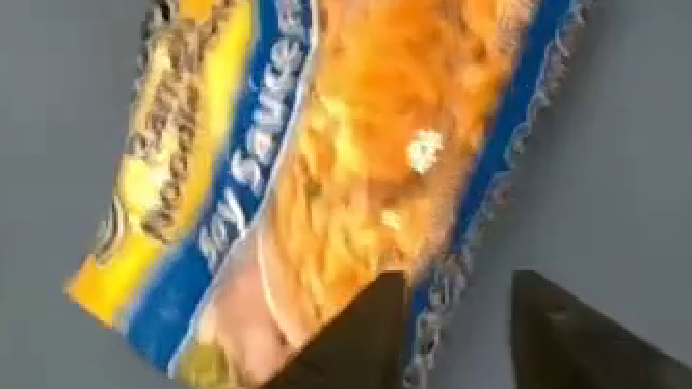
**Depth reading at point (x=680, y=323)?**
13.1 centimeters.

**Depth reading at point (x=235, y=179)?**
14.8 centimeters.

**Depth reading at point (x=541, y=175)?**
14.8 centimeters.

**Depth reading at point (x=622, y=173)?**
13.8 centimeters.

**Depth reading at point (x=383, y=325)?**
8.4 centimeters.

